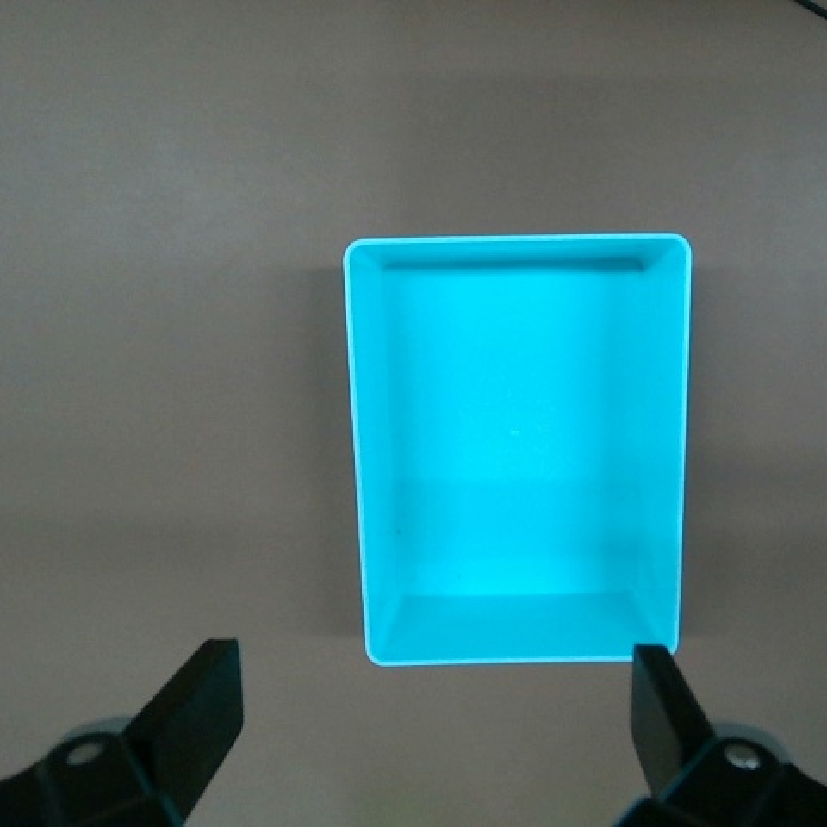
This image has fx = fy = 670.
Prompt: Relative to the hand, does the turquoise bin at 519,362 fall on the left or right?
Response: right

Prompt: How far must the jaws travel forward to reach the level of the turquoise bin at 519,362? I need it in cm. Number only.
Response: 41.0

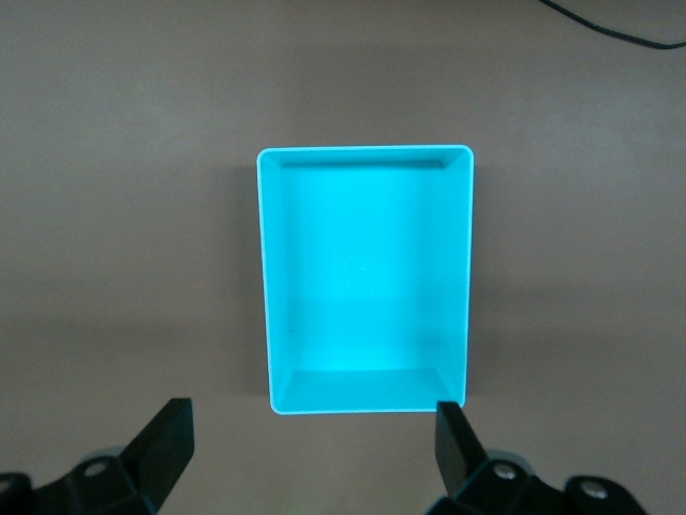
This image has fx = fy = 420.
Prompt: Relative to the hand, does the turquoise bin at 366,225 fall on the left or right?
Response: right

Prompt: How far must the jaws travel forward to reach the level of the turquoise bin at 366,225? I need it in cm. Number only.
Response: 40.9

